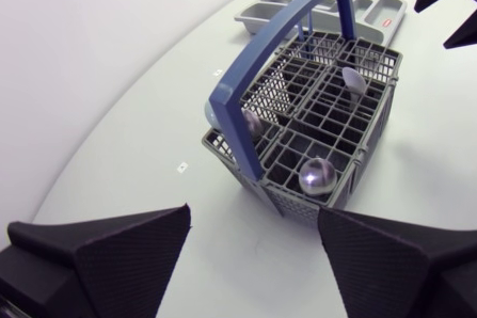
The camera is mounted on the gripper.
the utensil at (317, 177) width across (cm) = 2.8
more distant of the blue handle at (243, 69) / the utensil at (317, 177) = utensil
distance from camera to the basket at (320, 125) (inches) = 8.6
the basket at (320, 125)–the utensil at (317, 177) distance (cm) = 6.3
